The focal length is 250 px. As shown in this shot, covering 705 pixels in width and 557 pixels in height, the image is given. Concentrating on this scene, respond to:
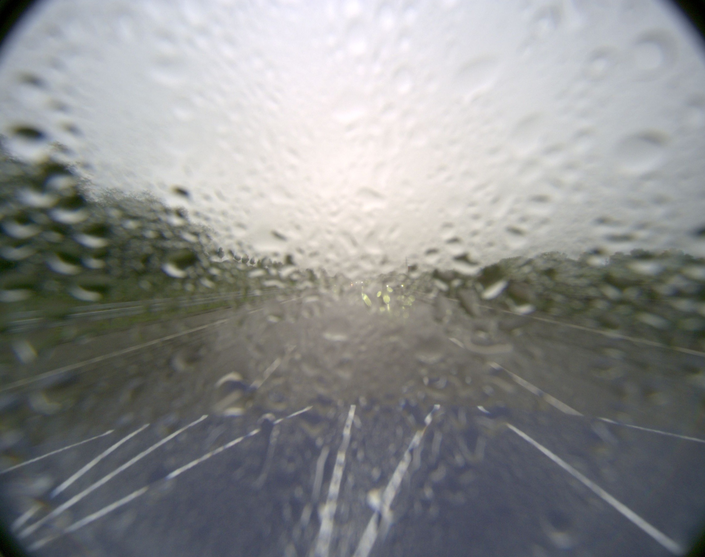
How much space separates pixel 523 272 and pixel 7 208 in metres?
29.8

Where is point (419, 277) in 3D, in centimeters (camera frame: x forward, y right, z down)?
(3250, 855, -51)

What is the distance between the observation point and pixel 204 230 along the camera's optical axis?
39.7m

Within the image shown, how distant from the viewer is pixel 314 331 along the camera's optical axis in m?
8.04

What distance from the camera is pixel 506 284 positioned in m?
12.8

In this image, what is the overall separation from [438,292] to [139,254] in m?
34.5

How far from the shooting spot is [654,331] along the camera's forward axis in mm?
5937

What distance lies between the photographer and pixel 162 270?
31293 millimetres

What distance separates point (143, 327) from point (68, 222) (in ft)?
58.7

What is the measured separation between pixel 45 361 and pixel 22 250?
1743 centimetres

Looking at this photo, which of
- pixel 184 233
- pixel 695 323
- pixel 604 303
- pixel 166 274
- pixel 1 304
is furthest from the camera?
pixel 184 233

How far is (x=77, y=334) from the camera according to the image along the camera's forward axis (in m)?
7.98

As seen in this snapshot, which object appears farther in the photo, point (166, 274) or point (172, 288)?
point (166, 274)

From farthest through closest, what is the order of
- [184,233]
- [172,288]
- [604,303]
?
[184,233], [172,288], [604,303]

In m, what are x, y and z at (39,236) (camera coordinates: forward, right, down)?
(18.46, -23.43, -3.31)

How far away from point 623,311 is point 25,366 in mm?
14788

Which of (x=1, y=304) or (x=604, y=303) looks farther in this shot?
(x=1, y=304)

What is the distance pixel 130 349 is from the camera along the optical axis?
21.4 ft

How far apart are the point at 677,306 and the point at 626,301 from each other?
3.60 ft

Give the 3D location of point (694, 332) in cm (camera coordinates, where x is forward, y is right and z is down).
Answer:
(541, 744, 112)

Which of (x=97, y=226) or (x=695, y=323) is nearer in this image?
(x=695, y=323)

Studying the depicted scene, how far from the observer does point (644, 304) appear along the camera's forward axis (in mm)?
6511

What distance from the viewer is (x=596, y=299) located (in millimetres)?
8959
